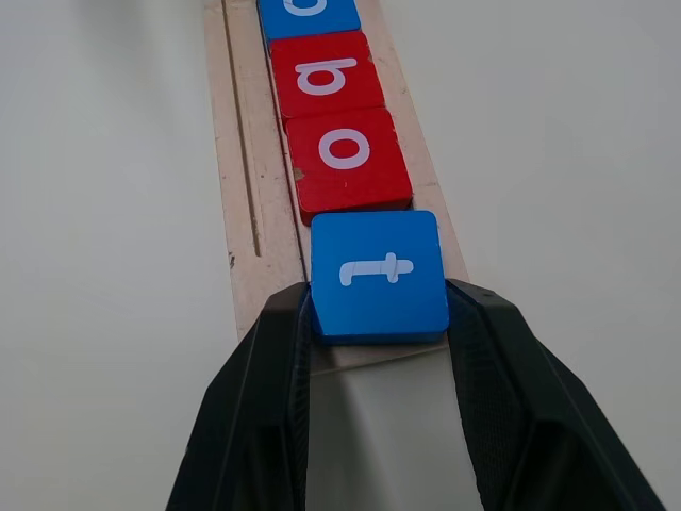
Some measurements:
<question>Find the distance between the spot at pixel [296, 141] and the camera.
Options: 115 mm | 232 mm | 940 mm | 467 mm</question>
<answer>115 mm</answer>
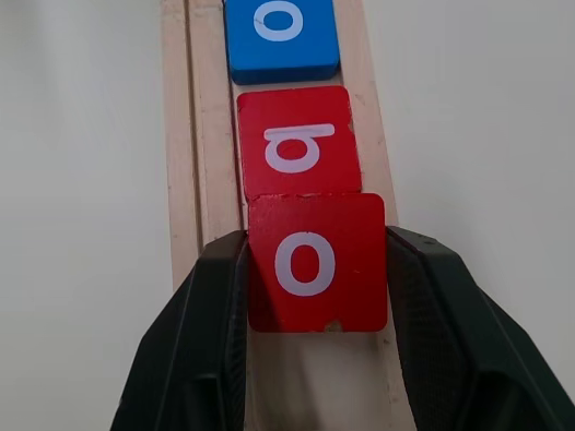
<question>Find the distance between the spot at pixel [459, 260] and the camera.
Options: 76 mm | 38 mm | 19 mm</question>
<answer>76 mm</answer>
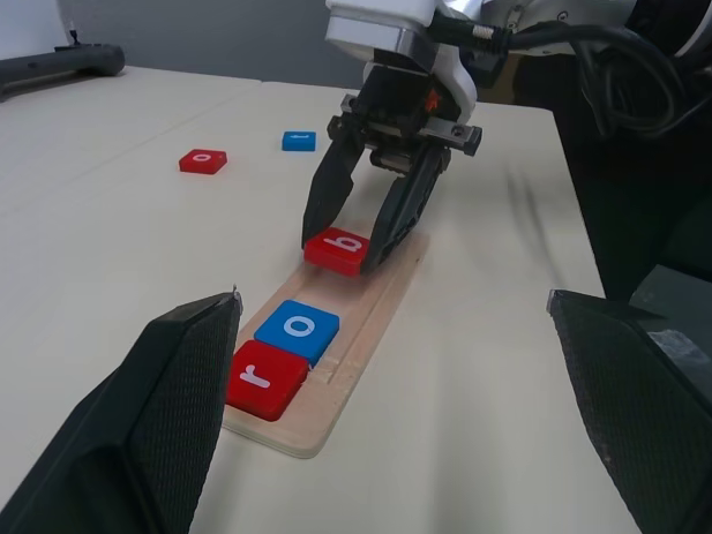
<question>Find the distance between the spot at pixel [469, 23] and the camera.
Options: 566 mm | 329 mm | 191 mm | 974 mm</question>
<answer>191 mm</answer>
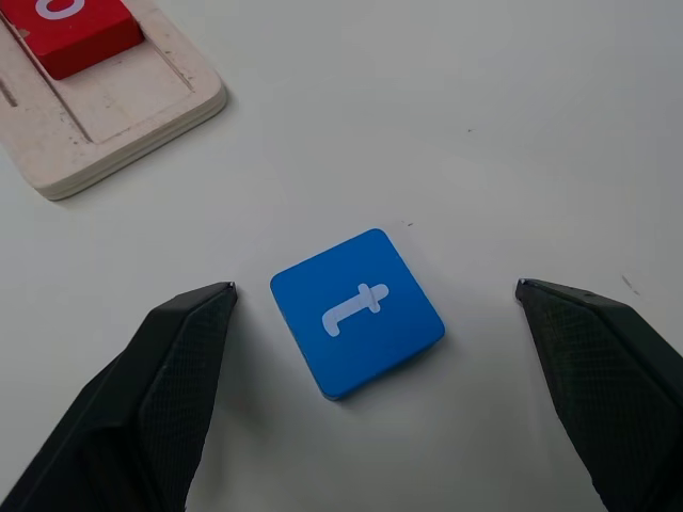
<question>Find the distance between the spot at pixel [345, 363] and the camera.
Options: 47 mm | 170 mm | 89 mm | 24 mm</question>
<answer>89 mm</answer>
